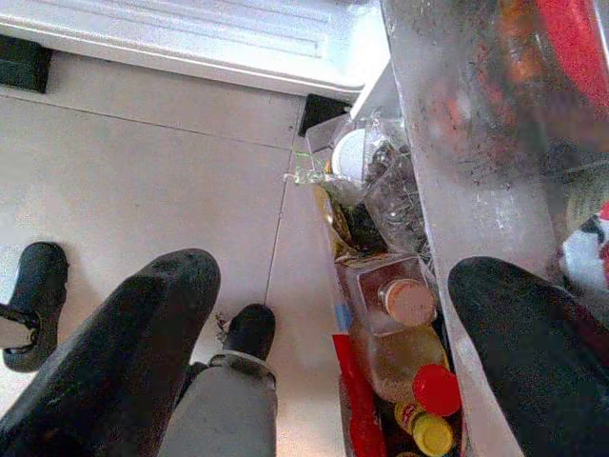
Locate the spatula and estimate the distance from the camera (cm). can't see any spatula
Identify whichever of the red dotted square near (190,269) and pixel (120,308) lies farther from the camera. no red dotted square in this image
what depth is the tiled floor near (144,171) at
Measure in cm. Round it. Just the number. 63
